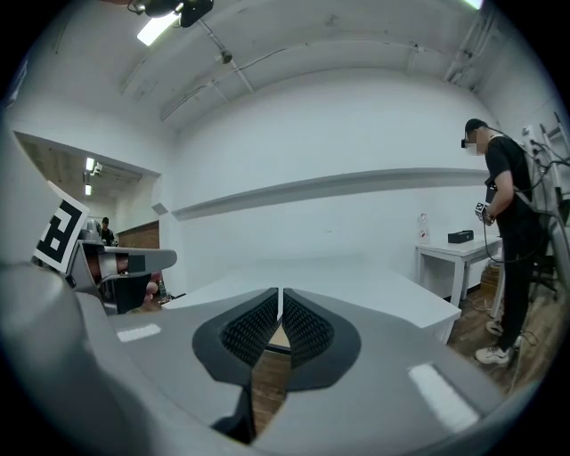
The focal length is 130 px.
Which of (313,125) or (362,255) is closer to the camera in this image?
(362,255)

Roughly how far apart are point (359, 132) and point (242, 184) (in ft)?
4.144

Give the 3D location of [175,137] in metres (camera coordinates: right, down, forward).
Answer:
(-1.988, -1.610, 1.826)

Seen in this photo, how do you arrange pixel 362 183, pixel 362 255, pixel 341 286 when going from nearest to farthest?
pixel 341 286, pixel 362 255, pixel 362 183

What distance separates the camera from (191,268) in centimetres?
174.4

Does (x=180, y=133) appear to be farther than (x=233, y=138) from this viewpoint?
Yes

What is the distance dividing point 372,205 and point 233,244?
151.2 cm

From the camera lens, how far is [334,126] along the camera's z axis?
1.078 meters

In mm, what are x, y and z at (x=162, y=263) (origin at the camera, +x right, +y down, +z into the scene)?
(-181, 58, 157)

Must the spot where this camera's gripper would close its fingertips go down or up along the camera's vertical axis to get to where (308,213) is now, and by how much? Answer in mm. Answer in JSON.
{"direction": "up", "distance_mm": 161}

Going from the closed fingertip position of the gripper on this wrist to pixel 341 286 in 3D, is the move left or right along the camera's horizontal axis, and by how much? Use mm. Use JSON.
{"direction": "right", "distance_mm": 253}

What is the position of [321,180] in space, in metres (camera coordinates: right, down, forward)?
(0.344, -0.406, 1.175)

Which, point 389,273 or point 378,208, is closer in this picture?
point 389,273

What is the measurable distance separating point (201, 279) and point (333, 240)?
1.817m

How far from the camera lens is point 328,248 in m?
1.201

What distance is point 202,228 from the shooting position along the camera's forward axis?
167.4 centimetres

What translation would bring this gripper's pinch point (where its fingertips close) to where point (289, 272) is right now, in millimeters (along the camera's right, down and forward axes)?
(47, 247, 714)

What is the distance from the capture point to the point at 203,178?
1542mm

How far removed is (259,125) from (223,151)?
0.536m

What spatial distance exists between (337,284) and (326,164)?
0.986 m

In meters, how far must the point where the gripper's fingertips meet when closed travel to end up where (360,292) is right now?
0.478

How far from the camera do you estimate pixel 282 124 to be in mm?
1236

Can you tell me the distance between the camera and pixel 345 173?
3.447 feet

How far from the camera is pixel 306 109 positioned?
1.161 metres

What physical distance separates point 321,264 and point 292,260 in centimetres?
31.4

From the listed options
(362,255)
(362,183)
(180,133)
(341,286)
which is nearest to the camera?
(341,286)

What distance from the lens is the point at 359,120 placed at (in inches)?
39.54
